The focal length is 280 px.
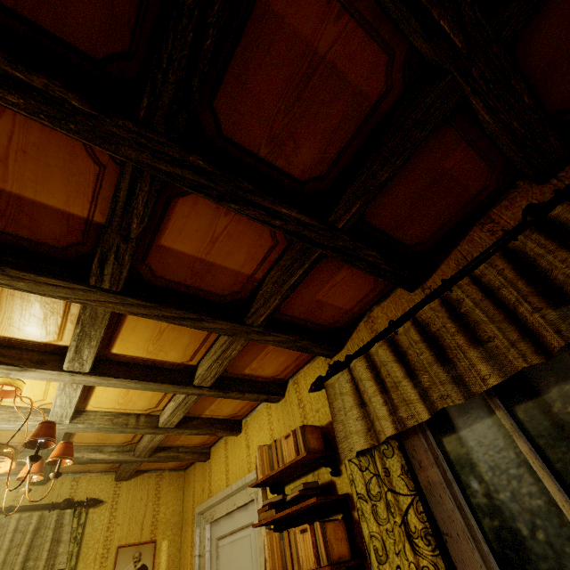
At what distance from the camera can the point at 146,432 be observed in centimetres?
270

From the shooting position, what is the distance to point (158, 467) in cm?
385

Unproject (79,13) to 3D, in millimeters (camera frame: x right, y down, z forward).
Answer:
(-608, -804, 845)

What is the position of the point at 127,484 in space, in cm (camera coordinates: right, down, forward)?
(-201, 256, 364)

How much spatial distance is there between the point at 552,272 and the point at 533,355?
1.13 feet

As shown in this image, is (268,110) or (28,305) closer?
(268,110)

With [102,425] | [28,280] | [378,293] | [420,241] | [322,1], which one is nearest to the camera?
[322,1]

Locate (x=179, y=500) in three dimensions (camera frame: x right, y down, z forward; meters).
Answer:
(-1.42, 2.89, 3.84)

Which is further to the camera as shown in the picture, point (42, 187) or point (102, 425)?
point (102, 425)

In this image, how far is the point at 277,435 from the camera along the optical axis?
8.60 ft

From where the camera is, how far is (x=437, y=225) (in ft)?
5.54

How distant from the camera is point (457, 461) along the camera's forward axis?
4.80 feet

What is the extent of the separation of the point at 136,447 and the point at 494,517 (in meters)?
3.28

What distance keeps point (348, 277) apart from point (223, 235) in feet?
2.81

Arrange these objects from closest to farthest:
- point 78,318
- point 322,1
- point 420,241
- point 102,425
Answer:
point 322,1 < point 78,318 < point 420,241 < point 102,425

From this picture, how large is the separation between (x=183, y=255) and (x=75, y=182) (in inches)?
21.3

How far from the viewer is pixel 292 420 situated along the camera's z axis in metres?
2.51

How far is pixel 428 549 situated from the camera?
4.19ft

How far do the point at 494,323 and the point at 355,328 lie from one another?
1.04m

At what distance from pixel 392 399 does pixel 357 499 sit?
0.60 metres

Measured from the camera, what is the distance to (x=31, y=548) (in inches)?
110

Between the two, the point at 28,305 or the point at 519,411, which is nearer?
the point at 519,411

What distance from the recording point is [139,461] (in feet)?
10.6
